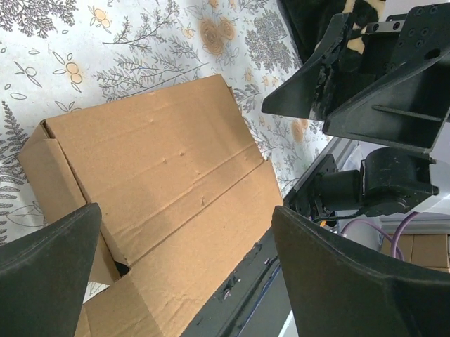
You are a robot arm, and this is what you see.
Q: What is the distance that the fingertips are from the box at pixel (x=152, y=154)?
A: 63 millimetres.
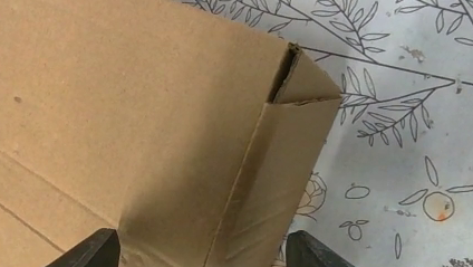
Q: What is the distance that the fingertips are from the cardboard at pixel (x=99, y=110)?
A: 52 millimetres.
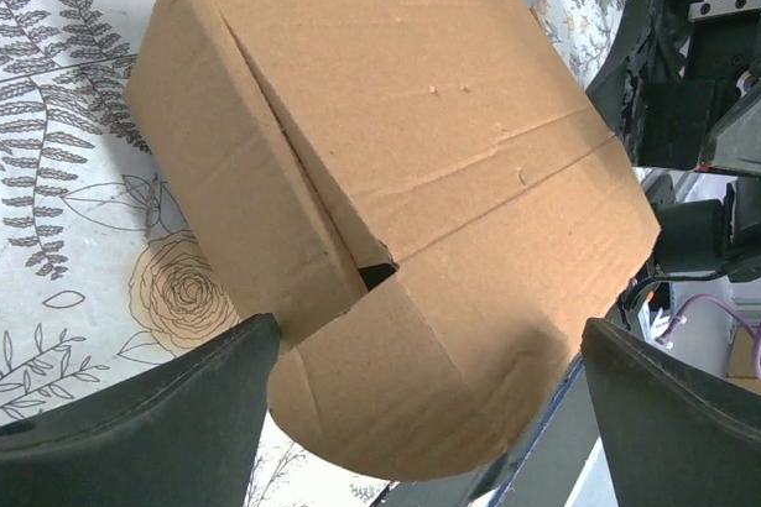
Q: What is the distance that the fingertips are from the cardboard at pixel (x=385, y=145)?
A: 51 millimetres.
